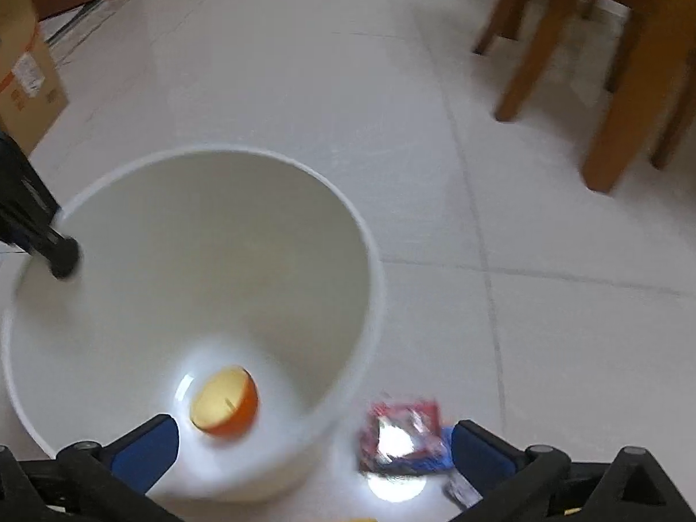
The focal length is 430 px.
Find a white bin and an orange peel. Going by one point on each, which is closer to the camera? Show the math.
White bin: pixel (217, 228), depth ≈ 35.5 cm
Orange peel: pixel (225, 401), depth ≈ 40.3 cm
Comparison: 35.5 < 40.3
Answer: white bin
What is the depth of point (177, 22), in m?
1.05
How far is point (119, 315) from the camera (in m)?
0.35
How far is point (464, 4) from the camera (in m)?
1.08
